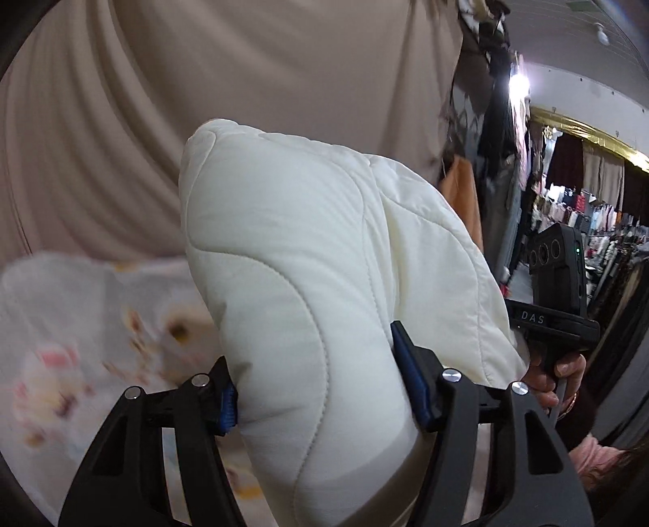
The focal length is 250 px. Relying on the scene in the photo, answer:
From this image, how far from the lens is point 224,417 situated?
63 mm

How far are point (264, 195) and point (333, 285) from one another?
4.6 cm

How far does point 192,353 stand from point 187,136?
0.402m

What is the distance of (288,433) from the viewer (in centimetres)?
6.4

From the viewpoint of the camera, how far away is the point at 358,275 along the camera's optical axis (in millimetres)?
99

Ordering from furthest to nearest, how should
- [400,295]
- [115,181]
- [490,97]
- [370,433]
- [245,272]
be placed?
1. [490,97]
2. [115,181]
3. [400,295]
4. [245,272]
5. [370,433]

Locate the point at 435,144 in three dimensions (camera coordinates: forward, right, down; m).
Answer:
(0.782, 0.420, -0.446)

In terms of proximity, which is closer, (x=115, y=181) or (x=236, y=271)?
(x=236, y=271)

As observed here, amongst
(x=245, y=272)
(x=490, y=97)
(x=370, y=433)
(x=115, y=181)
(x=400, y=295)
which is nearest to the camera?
(x=370, y=433)

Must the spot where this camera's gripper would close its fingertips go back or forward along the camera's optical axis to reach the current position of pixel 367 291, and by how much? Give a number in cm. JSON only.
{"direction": "back", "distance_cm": 3.2}

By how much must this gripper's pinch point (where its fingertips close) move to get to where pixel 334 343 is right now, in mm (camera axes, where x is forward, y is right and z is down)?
(-54, 4, -10)

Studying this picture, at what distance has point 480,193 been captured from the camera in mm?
860

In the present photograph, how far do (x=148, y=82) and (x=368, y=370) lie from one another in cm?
52.4

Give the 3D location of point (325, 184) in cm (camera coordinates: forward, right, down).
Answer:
(11.6, 0.2, -3.8)

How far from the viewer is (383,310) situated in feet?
0.341

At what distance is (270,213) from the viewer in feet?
0.312

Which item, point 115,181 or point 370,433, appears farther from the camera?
point 115,181

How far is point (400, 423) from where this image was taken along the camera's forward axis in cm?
6.8

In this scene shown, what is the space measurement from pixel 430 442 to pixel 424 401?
1.8cm

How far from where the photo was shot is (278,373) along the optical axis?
0.071 metres

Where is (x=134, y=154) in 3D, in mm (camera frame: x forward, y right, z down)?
(344, -360, -210)

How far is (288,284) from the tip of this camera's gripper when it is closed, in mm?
55

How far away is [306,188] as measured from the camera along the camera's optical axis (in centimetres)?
10.8

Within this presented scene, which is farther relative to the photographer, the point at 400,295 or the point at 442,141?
the point at 442,141

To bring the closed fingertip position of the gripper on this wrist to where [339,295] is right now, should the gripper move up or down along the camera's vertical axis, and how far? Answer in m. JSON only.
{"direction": "up", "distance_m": 0.024}

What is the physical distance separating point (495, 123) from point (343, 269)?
3.566ft

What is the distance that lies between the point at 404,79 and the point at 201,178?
728 millimetres
